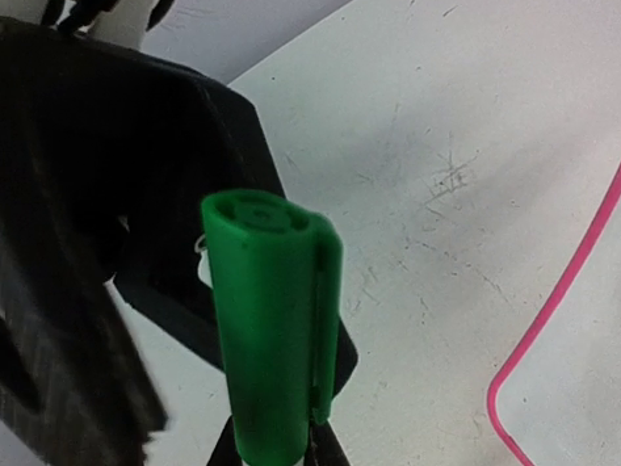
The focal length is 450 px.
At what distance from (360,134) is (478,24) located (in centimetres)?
20.2

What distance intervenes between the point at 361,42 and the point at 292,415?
1.724ft

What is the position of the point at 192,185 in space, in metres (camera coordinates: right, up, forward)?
(-0.028, 0.011, 0.104)

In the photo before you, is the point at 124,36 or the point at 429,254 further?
the point at 429,254

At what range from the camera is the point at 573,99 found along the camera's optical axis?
349 mm

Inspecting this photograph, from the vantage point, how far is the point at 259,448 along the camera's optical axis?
6.6 cm

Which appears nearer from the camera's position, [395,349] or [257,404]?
[257,404]

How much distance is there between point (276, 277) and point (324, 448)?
0.041 meters

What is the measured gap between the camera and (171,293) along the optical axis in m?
0.110

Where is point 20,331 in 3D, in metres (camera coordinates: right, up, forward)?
(-0.039, -0.014, 0.052)

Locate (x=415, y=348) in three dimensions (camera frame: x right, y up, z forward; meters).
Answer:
(0.072, -0.079, 0.298)

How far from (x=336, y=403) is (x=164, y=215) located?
23.1 cm

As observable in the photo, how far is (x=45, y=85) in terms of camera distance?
0.082 meters

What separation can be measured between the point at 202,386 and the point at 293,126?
0.282m

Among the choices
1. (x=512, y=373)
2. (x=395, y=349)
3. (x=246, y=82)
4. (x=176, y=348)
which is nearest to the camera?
(x=512, y=373)

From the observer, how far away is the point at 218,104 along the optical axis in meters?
0.106

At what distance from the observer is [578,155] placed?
0.320 meters

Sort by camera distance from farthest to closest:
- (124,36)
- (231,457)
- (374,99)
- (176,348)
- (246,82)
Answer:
(246,82) → (374,99) → (176,348) → (124,36) → (231,457)

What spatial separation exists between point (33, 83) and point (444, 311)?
0.284 meters

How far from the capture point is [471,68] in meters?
0.420

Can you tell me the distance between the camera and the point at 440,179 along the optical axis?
0.365m

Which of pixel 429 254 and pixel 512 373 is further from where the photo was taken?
pixel 429 254

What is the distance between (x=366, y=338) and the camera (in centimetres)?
31.6
